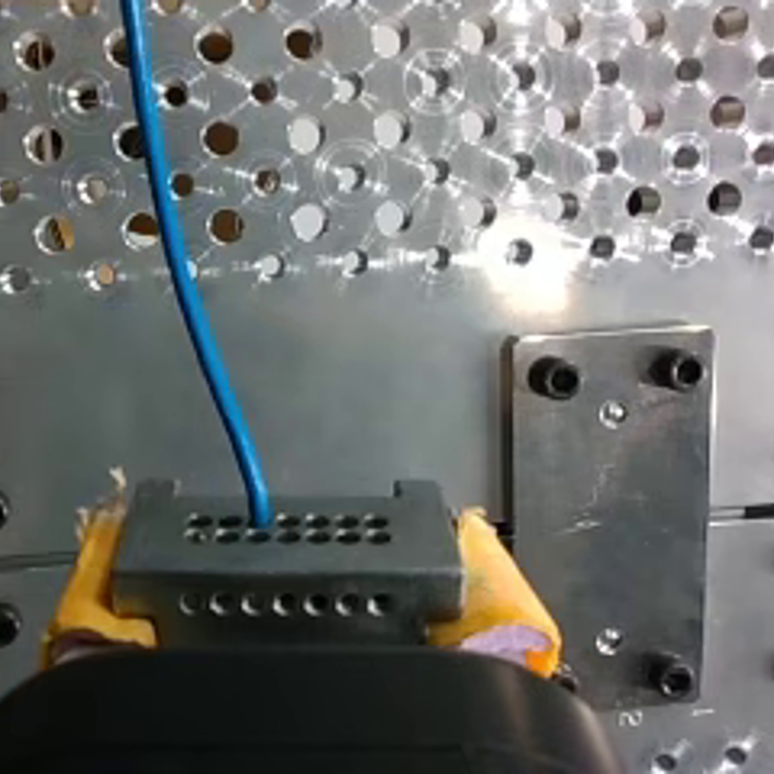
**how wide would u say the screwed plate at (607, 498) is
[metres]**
It's about 0.052 metres across.

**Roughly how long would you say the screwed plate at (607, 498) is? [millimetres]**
Roughly 100 millimetres.

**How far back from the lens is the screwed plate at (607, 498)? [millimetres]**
Around 245 millimetres.

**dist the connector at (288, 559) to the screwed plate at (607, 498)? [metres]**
roughly 0.156 metres

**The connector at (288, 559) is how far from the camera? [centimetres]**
I'd estimate 11.3 centimetres.

